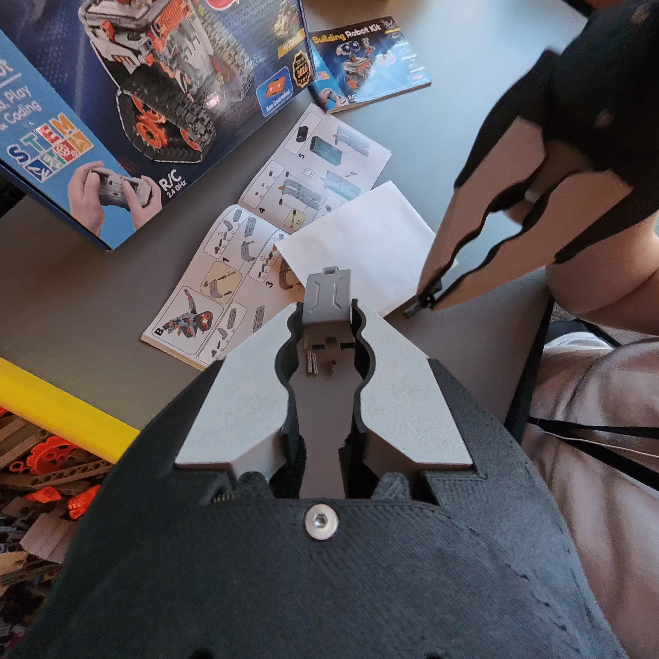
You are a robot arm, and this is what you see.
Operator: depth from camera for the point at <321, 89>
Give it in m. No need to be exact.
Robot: About 0.37 m from the camera.
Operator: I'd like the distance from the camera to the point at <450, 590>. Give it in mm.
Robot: 42 mm, roughly.
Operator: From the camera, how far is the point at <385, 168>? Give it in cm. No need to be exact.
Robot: Close to 37 cm.
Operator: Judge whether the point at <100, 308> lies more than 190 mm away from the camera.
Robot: yes
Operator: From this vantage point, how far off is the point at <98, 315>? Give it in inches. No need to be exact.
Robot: I'd say 11 in.
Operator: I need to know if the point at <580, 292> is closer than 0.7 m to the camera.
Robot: yes
